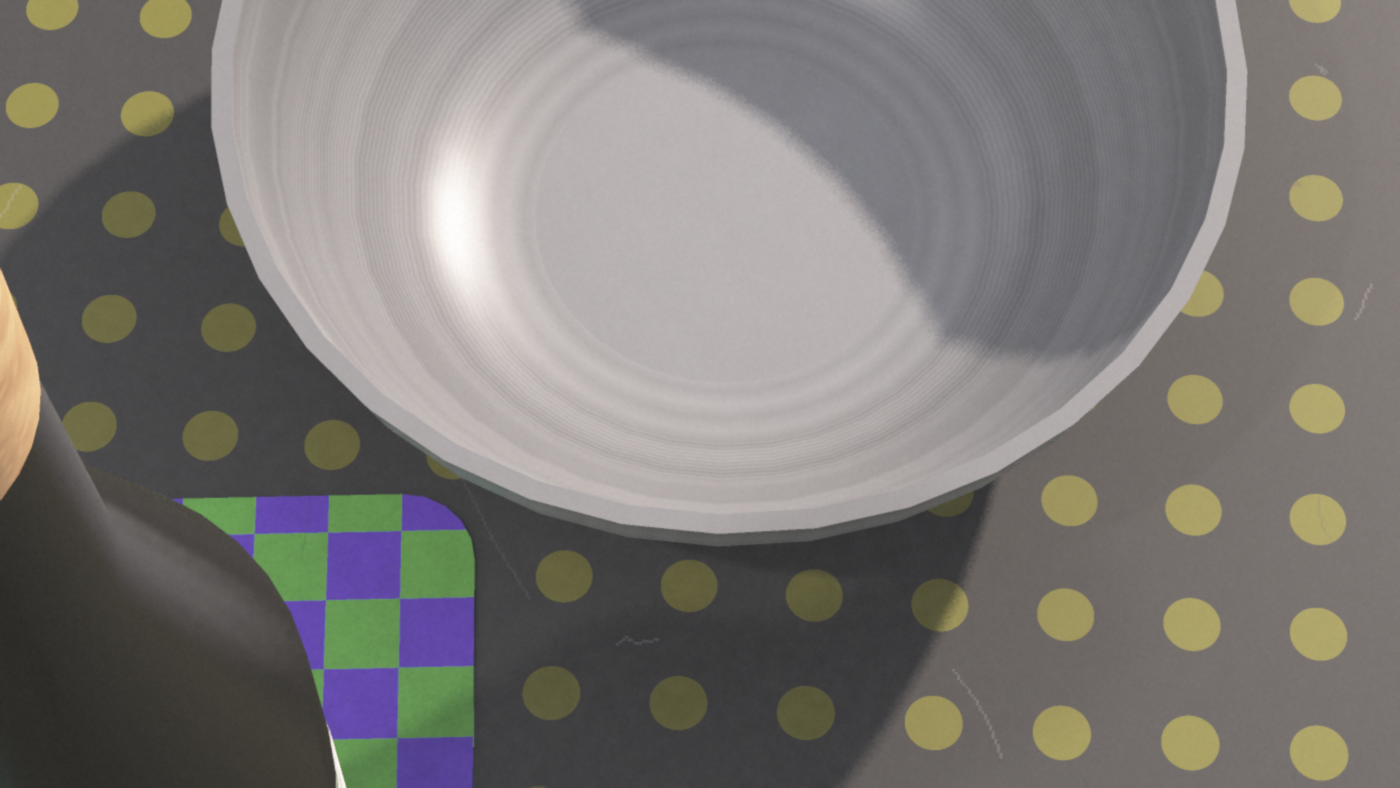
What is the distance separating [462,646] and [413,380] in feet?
0.136

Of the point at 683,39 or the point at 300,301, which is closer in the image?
the point at 300,301

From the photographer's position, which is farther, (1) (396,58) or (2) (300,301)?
(1) (396,58)

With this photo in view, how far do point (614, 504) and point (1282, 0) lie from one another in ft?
0.553

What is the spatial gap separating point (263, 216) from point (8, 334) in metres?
0.220

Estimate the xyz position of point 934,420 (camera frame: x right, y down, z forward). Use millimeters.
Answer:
(36, 4, 491)

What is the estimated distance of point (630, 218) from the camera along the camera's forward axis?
51.7cm

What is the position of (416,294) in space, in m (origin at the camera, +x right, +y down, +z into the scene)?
(-0.045, -0.016, 0.500)

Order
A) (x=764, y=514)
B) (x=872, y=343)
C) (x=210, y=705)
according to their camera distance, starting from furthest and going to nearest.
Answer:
(x=872, y=343) > (x=764, y=514) > (x=210, y=705)

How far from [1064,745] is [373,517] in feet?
0.368

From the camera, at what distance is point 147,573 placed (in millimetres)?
305

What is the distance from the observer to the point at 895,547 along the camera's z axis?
49.5 cm

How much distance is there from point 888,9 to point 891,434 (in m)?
0.080

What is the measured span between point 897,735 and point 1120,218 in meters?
0.088

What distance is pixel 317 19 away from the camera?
0.502 meters

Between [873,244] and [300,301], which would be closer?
[300,301]

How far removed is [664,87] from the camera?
52.8cm

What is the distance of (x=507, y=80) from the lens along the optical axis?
526 millimetres

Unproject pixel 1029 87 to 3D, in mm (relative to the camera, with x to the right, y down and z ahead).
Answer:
(54, -50, 518)

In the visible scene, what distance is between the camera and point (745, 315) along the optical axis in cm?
50.9

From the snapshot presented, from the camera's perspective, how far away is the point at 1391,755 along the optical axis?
0.480 metres

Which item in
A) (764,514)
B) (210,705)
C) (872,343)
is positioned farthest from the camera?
(872,343)

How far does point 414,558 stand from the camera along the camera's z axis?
0.493m
